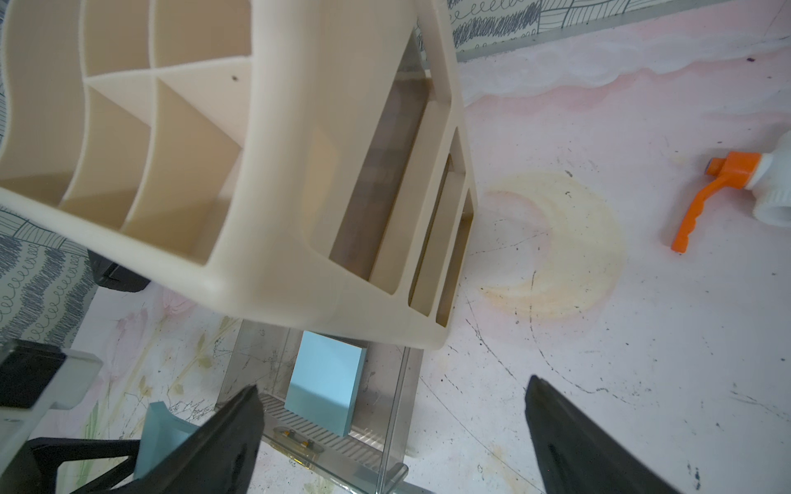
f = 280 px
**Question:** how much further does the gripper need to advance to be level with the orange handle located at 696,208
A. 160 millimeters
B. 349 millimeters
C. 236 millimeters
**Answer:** A

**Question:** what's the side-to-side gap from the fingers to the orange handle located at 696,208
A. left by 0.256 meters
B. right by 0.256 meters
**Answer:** B

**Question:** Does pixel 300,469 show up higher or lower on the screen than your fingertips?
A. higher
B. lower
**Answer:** B

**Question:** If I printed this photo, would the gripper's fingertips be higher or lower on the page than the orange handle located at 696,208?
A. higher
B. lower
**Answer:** B

